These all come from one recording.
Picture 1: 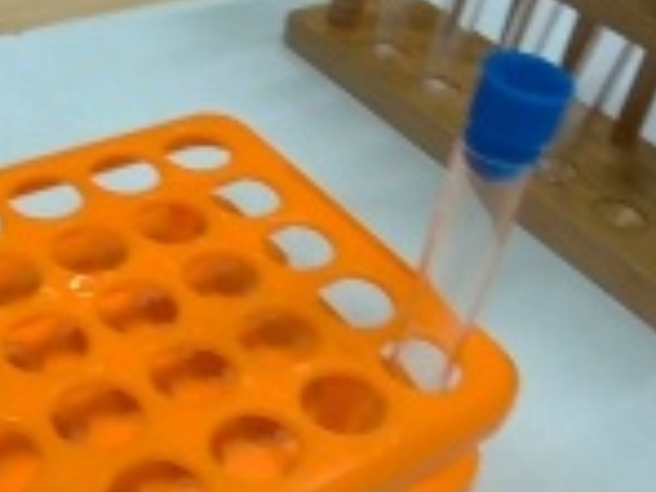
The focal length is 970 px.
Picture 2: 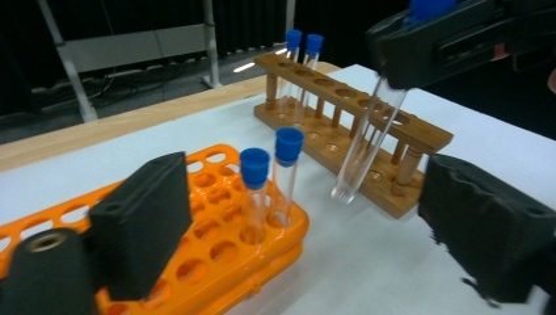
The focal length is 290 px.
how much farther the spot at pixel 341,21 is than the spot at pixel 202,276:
109.1 cm.
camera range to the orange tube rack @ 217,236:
19.1 cm.
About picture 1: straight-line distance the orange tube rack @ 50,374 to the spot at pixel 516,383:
10.0 cm.
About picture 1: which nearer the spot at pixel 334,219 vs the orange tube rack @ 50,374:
The orange tube rack @ 50,374.
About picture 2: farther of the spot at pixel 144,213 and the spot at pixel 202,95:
The spot at pixel 202,95.
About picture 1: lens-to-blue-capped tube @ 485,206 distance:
18.1 cm.
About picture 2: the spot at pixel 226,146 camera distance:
26.9 cm.
